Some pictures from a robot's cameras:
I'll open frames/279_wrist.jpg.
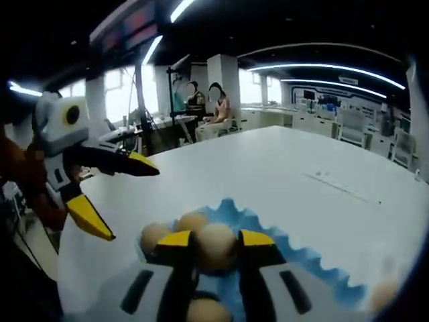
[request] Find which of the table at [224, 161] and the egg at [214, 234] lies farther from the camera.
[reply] table
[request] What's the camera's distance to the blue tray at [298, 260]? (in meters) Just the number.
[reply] 0.103
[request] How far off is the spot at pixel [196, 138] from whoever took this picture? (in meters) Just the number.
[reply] 2.158
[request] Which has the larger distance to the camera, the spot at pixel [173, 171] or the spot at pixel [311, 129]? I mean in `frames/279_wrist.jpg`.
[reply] spot at pixel [311, 129]
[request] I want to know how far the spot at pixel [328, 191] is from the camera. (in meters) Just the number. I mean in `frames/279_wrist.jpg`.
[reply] 0.233
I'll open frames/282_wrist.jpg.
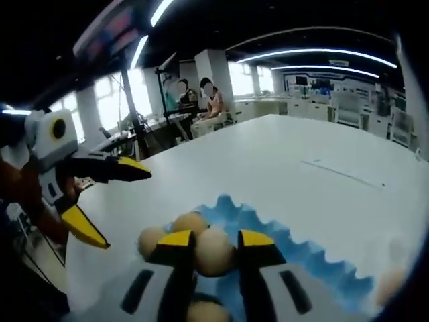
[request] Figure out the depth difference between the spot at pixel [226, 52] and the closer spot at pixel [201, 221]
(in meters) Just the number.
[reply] 3.596
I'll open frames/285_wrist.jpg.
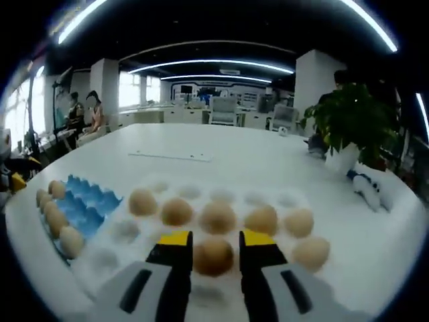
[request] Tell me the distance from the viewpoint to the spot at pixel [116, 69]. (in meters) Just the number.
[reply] 2.721
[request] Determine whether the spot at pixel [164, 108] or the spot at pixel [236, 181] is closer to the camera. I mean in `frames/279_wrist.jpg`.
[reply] spot at pixel [236, 181]
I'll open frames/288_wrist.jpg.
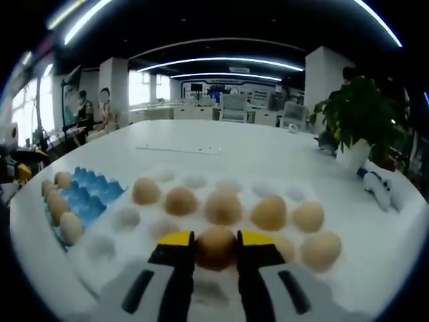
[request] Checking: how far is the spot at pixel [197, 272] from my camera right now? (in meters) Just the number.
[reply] 0.095
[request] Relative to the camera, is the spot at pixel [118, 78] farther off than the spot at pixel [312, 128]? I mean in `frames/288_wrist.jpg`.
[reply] yes
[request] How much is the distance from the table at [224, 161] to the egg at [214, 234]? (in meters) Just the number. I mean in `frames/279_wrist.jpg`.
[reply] 0.311
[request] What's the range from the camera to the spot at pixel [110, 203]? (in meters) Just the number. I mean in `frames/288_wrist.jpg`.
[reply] 0.148
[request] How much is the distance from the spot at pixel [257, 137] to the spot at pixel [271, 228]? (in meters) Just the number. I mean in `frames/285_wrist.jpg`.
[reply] 0.641
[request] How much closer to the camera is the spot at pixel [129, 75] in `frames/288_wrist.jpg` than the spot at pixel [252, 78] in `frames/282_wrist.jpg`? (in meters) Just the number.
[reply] 1.325
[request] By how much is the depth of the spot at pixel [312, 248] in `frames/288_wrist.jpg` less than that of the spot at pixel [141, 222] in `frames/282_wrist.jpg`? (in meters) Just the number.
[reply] 0.120
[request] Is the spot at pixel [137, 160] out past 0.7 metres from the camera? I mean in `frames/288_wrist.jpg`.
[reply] no
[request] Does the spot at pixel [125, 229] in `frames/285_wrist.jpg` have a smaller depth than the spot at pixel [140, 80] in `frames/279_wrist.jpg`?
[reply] yes
